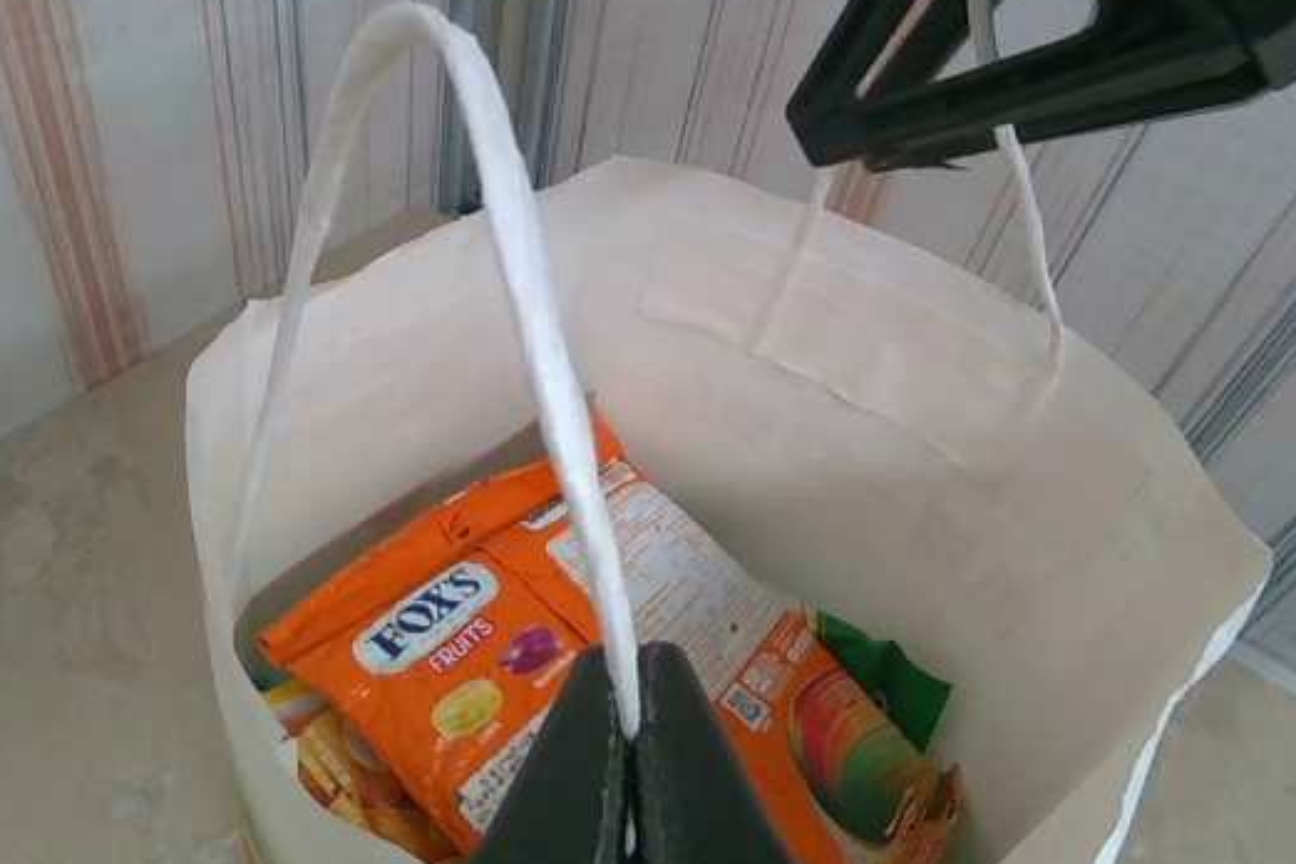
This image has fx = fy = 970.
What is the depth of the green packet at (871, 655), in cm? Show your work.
True span ≈ 4.4 cm
Opposite edges: (830, 614), (937, 721)
Span in pixels = √((937 - 830)² + (721 - 614)²) = 151 px
Distance from the camera = focal length · true span / span in pixels = 970 · 4.4 / 151 = 28.3 cm
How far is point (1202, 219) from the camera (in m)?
0.472
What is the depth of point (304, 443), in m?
0.236
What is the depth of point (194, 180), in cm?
50.1
